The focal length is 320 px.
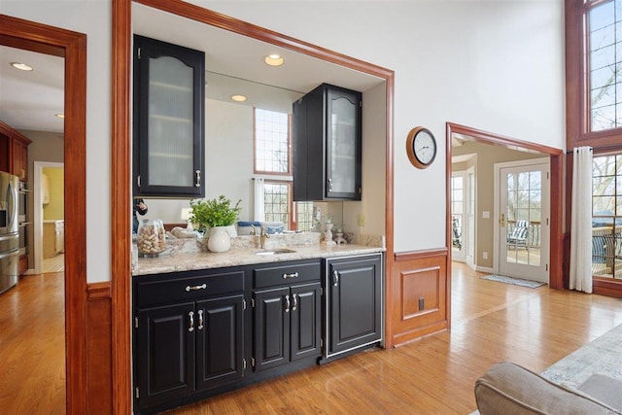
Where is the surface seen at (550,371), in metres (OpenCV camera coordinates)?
(1.85, 1.27, 2.46)

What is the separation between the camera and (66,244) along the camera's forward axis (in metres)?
1.69

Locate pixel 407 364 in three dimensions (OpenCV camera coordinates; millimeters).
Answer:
(794, 1293, 2617)

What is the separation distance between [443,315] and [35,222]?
7.13 metres

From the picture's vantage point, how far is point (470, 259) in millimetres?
6777

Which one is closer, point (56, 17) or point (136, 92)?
point (56, 17)

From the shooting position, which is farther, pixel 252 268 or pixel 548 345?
pixel 548 345

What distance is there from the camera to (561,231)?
5.07 meters

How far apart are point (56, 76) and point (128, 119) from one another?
2.61 metres

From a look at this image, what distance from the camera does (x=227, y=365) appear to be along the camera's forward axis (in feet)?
6.97

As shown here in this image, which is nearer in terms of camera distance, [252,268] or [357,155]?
[252,268]

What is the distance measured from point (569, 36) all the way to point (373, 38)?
4.45 meters

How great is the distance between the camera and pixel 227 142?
10.8 feet

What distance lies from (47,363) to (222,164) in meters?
2.21

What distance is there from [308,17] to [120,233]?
204 centimetres

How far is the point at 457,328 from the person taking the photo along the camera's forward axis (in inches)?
133

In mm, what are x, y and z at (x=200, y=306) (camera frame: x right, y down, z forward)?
(-704, 633, 2035)

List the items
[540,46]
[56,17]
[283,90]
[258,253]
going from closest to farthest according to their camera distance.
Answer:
1. [56,17]
2. [258,253]
3. [283,90]
4. [540,46]

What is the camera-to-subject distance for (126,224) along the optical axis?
5.95 feet

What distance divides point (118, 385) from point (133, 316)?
0.37 metres

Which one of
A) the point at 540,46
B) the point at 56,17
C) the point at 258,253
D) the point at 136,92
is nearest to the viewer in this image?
the point at 56,17

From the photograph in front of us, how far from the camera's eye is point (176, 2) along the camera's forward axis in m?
1.92

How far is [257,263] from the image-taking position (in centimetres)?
224
